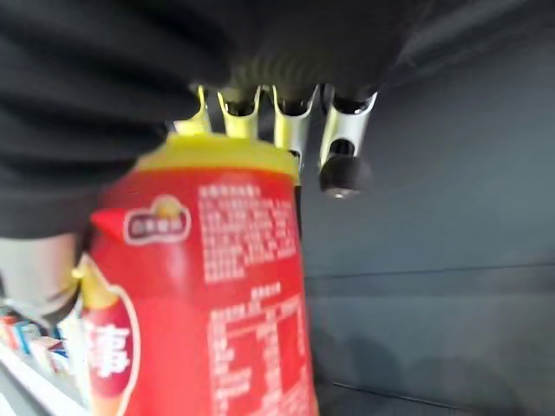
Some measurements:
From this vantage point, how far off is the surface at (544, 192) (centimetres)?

about 32.7 cm

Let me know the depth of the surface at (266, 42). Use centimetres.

about 5.8 cm

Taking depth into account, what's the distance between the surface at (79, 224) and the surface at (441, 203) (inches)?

about 17.8 in

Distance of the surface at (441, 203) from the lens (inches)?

about 15.8 in

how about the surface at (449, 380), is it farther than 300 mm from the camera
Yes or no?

yes

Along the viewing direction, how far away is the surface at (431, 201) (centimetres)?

about 40.9 cm

